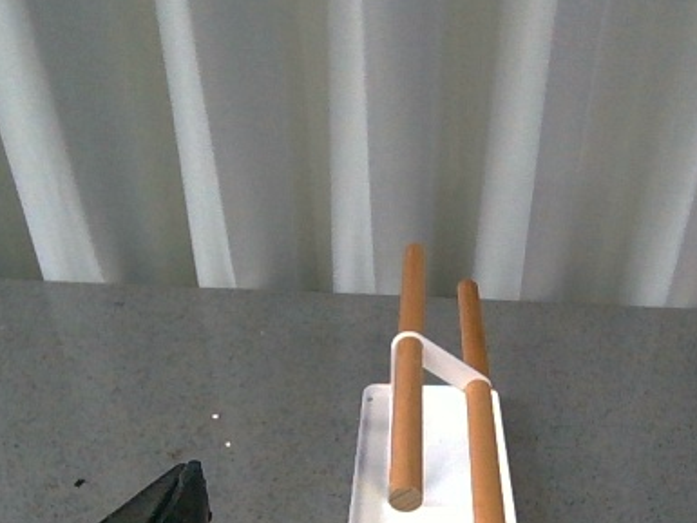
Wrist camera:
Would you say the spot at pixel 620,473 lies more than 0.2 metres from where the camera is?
yes
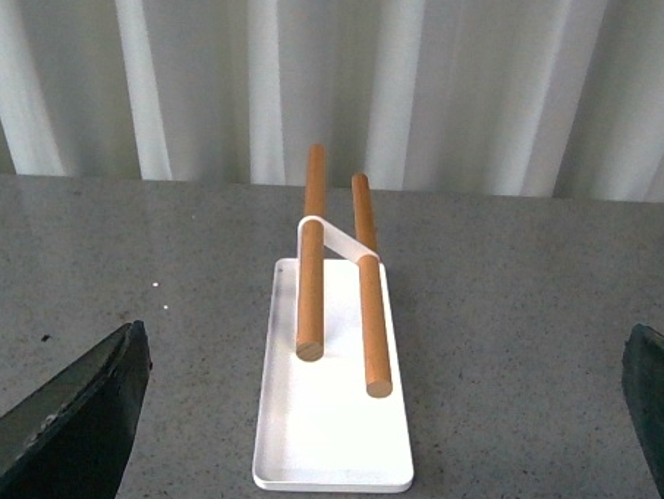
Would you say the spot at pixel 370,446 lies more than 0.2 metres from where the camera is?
yes
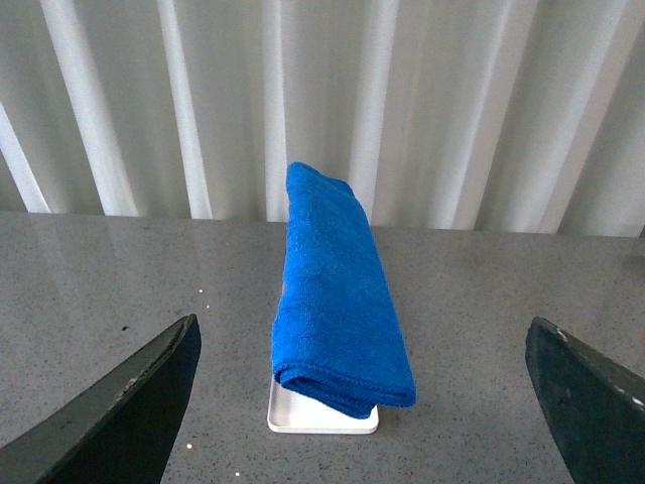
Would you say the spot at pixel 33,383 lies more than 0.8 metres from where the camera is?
no
